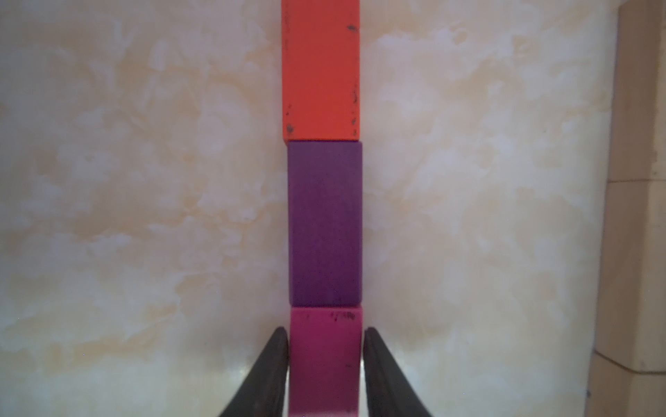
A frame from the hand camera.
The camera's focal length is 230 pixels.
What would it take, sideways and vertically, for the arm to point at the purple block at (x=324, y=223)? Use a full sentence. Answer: To line the gripper up with the purple block at (x=324, y=223), it should move 0.001 m left and 0.042 m up.
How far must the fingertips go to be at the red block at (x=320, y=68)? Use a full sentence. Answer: The separation between the fingertips and the red block at (x=320, y=68) measures 0.099 m.
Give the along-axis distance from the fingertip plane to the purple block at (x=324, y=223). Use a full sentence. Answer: For the fingertips to be even with the purple block at (x=324, y=223), the arm must advance 0.014 m.
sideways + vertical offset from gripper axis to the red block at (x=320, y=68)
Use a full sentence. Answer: The sideways and vertical offset from the gripper's axis to the red block at (x=320, y=68) is 0.002 m left and 0.092 m up.
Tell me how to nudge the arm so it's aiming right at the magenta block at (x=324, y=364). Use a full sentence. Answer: Aiming the tool tip at the magenta block at (x=324, y=364) without moving forward requires 0.001 m left and 0.002 m down.
